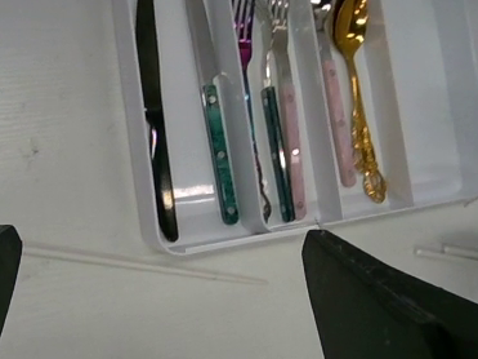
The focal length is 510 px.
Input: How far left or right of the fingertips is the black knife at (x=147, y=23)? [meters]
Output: left: 0.022m
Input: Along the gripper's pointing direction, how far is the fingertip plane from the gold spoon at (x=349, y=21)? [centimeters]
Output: 31.6cm
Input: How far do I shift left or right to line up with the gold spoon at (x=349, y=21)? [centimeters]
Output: right: 15.6cm
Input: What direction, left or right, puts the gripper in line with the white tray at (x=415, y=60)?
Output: right
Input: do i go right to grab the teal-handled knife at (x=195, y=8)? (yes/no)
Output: yes
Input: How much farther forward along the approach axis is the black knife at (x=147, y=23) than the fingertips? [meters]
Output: 0.271m
